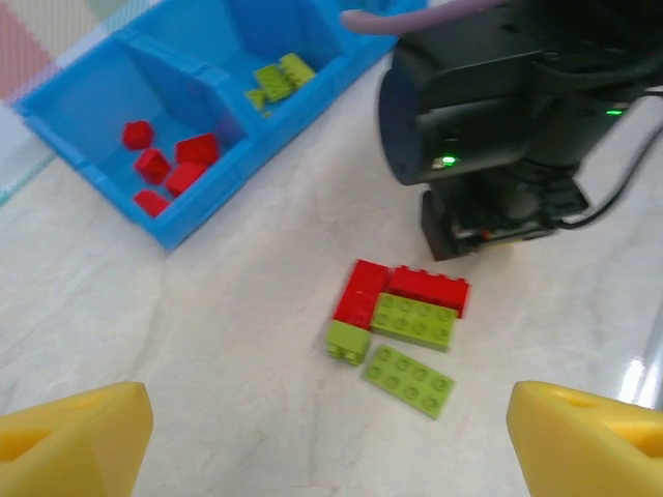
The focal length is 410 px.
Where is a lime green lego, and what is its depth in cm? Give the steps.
Position in the image: (425, 388)
Edges: (370, 361), (446, 401)
Apparent span = sqrt((446 - 370)**2 + (401 - 361)**2) = 86 px
Physical span ~ 6.3 cm
Depth = focal length * physical span / apparent span = 410 * 6.3 / 86 = 30.0 cm
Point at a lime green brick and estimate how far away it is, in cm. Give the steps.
Position in the image: (348, 342)
Edges: (326, 336), (367, 350)
Apparent span = sqrt((367 - 326)**2 + (350 - 336)**2) = 43 px
Physical span ~ 3.3 cm
Depth = focal length * physical span / apparent span = 410 * 3.3 / 43 = 31.5 cm
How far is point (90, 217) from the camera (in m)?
0.49
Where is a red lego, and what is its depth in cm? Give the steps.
Position in the image: (418, 285)
Edges: (391, 274), (467, 300)
Apparent span = sqrt((467 - 391)**2 + (300 - 274)**2) = 80 px
Physical span ~ 6.3 cm
Depth = focal length * physical span / apparent span = 410 * 6.3 / 80 = 32.3 cm
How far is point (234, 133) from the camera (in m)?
0.44
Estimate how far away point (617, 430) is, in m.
0.07
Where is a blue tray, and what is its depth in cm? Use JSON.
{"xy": [176, 71], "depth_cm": 42.7}
